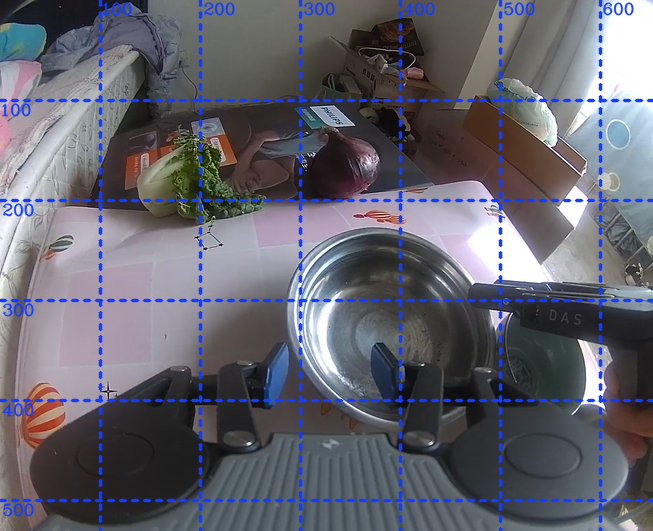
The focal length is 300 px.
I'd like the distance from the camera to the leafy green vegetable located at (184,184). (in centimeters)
31.0 cm.

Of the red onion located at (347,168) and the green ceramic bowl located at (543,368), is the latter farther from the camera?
No.

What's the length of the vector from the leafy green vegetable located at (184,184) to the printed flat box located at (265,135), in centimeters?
24.7 cm.

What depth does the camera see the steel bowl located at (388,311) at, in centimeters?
26.5 cm.

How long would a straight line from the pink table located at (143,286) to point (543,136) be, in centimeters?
101.7 cm.

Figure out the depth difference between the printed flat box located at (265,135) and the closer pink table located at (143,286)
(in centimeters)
26.0 cm.

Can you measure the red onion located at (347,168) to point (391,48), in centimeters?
126.9 cm.

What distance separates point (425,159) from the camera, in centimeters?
94.4 cm.

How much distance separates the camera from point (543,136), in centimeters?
67.4 cm.

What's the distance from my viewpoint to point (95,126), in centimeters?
54.0 cm.

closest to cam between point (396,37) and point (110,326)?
Point (110,326).

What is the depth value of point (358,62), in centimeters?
122.4 cm.

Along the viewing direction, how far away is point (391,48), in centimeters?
114.3 cm.

